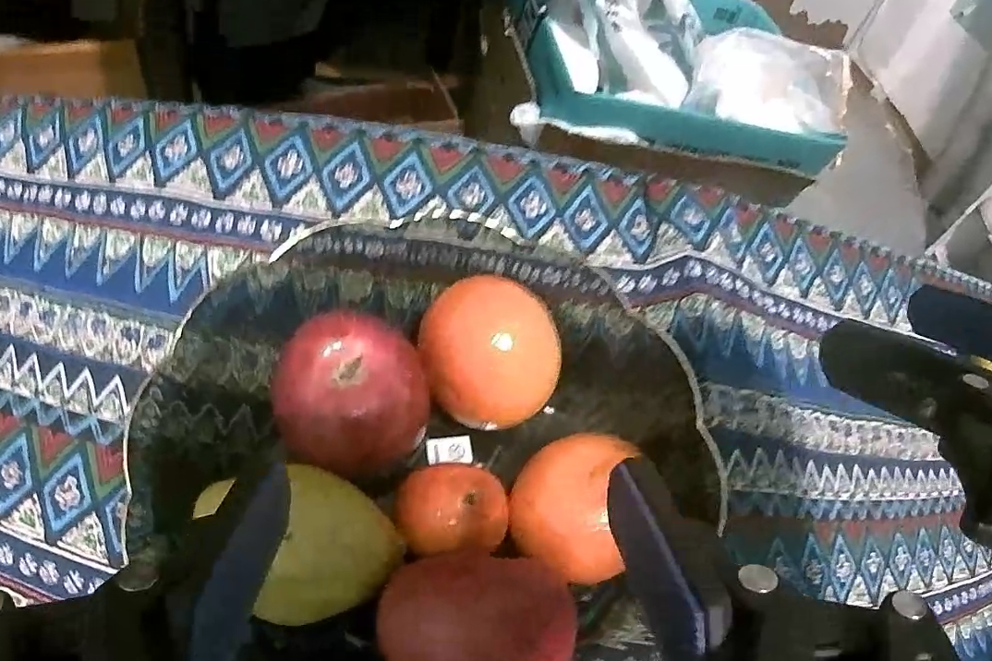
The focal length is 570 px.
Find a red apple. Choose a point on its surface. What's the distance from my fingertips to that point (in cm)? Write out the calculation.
Where the fingertips would meet: pixel (443, 462), depth ≈ 13.1 cm
Red apple: pixel (348, 390), depth ≈ 21.3 cm
Forward = object depth - fingertip depth = 21.3 - 13.1 = 8.2 cm
Right of the fingertips ≈ -3.6 cm
Down from the fingertips ≈ -0.6 cm
Total distance = √(forward² + right² + down²) = √(8.2² + (-3.6)² + (-0.6)²) = 9.0 cm
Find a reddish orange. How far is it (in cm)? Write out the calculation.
Location: (451, 507)
Opposite edges: (394, 511), (507, 505)
Size in the image = √((507 - 394)² + (511 - 505)²) = 113 px
True size ≈ 4.5 cm
Depth = focal length · true size / size in the image = 570 · 4.5 / 113 = 22.7 cm
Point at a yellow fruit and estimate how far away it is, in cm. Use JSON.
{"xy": [338, 553], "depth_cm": 18.1}
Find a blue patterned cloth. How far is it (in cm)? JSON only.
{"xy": [35, 261], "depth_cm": 27.0}
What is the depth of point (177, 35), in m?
0.648
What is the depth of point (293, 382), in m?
0.215
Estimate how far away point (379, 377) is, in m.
0.218
